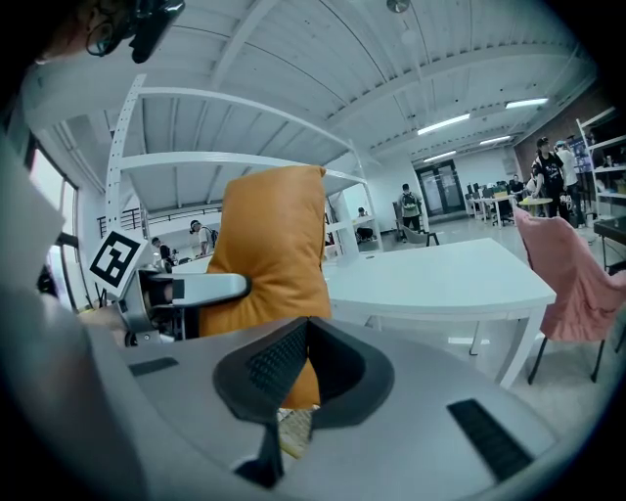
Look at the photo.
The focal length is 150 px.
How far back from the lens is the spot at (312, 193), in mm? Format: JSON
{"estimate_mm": 203}
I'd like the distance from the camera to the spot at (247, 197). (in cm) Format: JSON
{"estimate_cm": 18.3}
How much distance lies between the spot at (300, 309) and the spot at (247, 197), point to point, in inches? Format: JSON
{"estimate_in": 6.1}
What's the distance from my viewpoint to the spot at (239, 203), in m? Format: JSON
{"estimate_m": 0.181}
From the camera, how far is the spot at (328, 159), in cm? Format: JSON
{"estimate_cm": 169.9}
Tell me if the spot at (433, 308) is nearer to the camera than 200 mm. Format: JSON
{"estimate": false}
